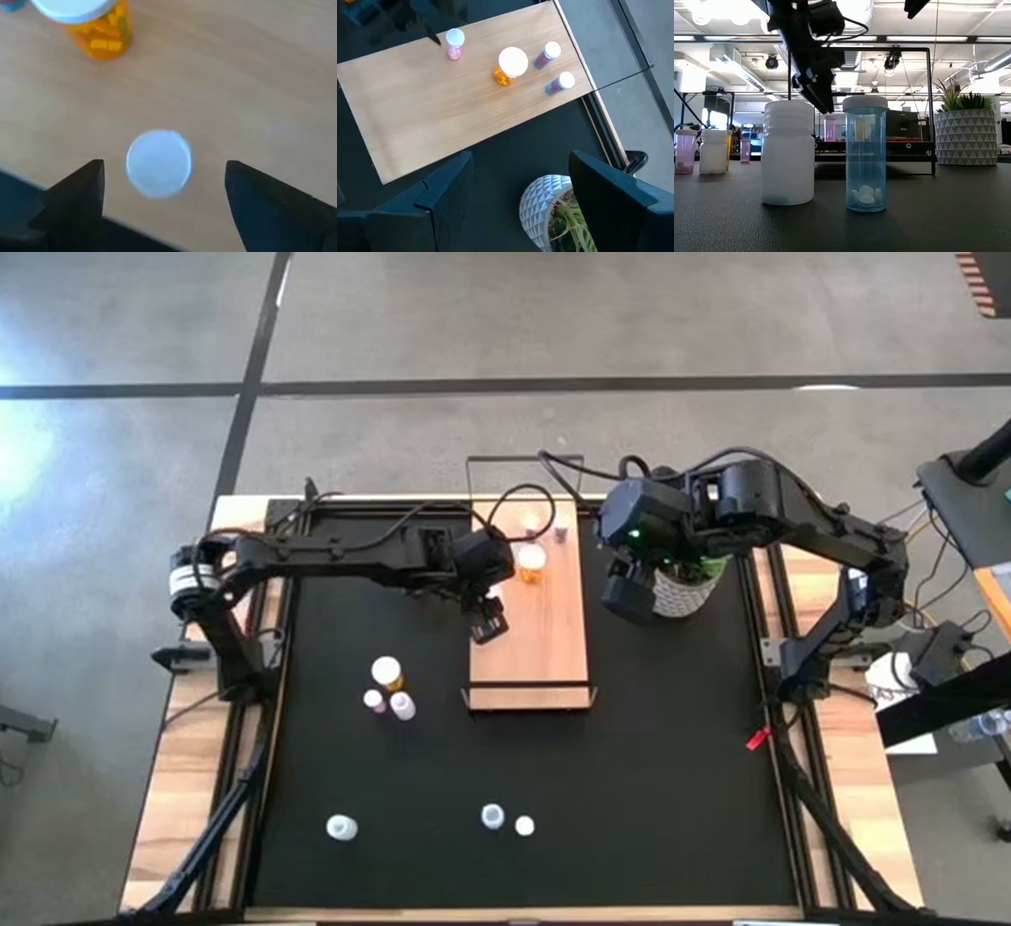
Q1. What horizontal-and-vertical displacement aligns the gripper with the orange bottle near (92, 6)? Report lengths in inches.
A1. 1.2 in to the left and 2.3 in up

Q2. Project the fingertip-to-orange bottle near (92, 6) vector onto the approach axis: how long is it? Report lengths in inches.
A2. around 1.5 in

